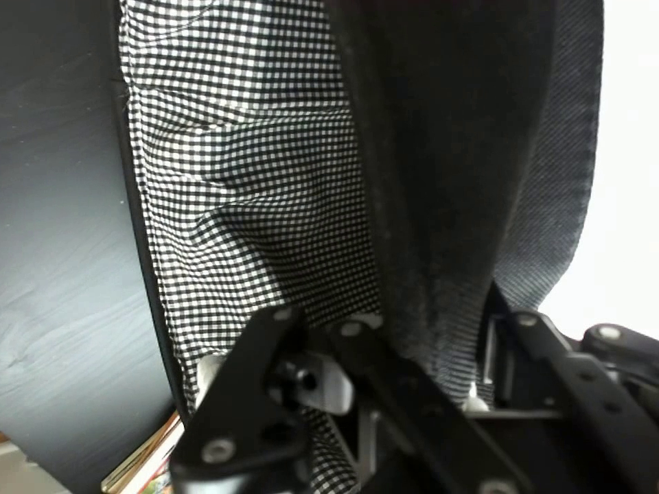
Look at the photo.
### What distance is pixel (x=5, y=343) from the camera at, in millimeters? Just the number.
495

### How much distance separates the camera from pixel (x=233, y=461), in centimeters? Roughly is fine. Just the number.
8

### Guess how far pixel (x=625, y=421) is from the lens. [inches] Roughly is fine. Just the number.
3

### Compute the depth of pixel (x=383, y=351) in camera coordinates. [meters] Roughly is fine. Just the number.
0.11

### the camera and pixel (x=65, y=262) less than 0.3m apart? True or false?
false

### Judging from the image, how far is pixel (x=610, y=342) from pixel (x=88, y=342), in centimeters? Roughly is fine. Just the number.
52

